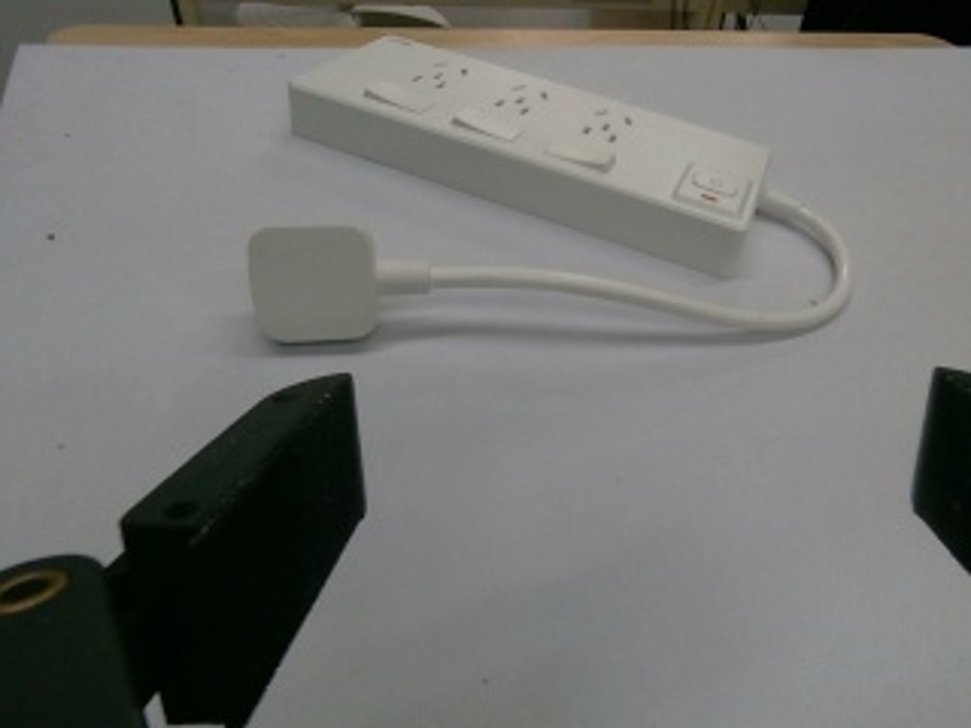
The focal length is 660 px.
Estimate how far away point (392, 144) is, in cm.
29.2
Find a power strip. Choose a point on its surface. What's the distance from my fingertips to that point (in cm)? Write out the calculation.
Where the fingertips would meet: pixel (627, 401), depth ≈ 11.2 cm
Power strip: pixel (568, 156), depth ≈ 27.8 cm
Forward = object depth − fingertip depth = 27.8 − 11.2 = 16.6 cm
Right of the fingertips ≈ -0.9 cm
Down from the fingertips ≈ -9.4 cm
Straight-line distance = √(forward² + right² + down²) = √(16.6² + (-0.9)² + (-9.4)²) = 19.1 cm
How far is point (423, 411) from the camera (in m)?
0.20
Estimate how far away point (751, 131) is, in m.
0.39
